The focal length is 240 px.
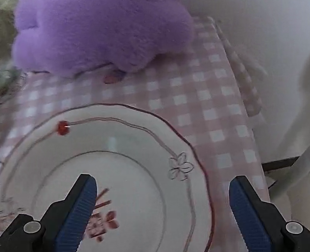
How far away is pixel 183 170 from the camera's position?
0.539ft

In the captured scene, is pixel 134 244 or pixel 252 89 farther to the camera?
pixel 252 89

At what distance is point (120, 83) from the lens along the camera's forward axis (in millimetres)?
258

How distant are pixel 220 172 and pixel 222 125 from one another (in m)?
0.045

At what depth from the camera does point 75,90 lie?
0.866 feet

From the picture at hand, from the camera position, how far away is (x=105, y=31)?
22.8 centimetres

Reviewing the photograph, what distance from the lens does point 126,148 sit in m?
0.198

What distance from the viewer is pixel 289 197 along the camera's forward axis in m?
0.836

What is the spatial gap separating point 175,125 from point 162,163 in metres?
0.052

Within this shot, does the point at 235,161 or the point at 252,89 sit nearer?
the point at 235,161

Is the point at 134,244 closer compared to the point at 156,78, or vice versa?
the point at 134,244

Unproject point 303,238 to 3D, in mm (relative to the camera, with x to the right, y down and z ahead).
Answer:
(51, 40, 66)

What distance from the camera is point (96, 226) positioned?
176 mm

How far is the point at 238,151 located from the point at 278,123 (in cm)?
46.8

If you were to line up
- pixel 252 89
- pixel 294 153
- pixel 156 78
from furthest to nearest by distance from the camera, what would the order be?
1. pixel 294 153
2. pixel 252 89
3. pixel 156 78

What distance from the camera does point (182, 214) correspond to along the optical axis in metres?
0.152

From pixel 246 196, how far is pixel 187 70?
0.598ft

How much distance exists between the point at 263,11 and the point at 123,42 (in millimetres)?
236

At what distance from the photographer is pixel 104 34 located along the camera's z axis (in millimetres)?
231

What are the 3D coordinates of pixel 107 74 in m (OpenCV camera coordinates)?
(-0.056, -0.060, 0.271)

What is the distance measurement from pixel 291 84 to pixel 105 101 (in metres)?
0.412

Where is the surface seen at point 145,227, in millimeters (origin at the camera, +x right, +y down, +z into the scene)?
(-7, 77, 172)

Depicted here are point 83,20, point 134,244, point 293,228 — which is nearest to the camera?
point 293,228
